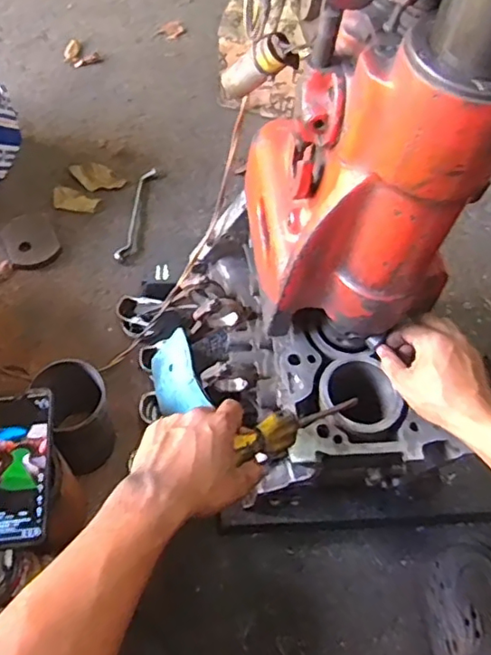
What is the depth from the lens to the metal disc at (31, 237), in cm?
105.1
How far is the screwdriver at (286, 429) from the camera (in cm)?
57.6
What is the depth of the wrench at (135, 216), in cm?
108.4
